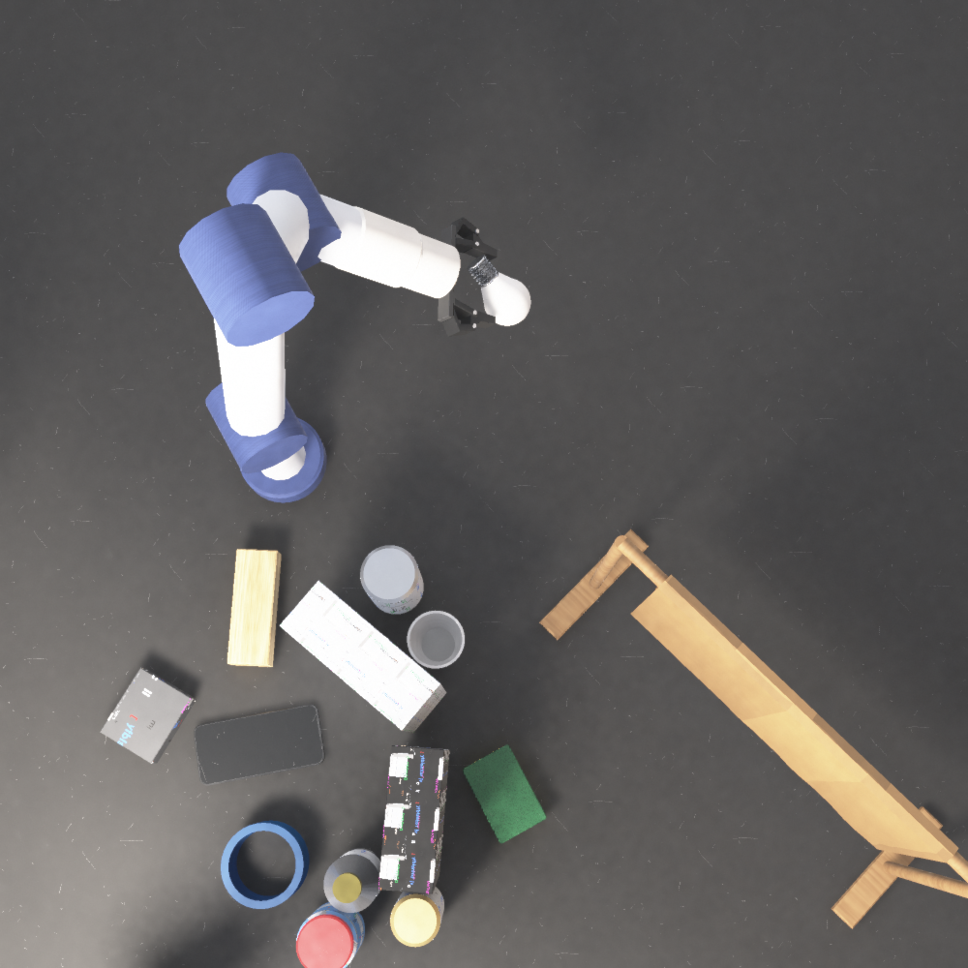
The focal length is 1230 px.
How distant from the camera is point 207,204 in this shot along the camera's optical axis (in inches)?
63.17

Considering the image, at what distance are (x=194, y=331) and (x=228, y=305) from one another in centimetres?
62.3

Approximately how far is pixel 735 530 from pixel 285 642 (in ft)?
1.856

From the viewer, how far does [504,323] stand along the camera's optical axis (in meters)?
1.356

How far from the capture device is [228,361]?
1121 mm

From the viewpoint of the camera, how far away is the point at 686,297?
1.578 meters

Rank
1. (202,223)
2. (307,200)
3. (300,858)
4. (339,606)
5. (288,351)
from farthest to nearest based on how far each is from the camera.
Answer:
(288,351) → (300,858) → (339,606) → (307,200) → (202,223)

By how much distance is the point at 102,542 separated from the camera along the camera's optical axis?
1510mm

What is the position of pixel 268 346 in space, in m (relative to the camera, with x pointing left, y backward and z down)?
(0.190, -1.085, -0.122)

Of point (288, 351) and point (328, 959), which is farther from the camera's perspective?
point (288, 351)

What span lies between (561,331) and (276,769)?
642mm

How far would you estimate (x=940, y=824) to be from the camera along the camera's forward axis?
1.429 metres

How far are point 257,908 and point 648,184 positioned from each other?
101.3 cm

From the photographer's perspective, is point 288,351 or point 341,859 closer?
point 341,859

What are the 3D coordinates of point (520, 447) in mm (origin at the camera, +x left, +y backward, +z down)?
(-45, -1536, -45)

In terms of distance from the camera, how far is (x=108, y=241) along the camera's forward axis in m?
1.594

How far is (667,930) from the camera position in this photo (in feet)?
4.643
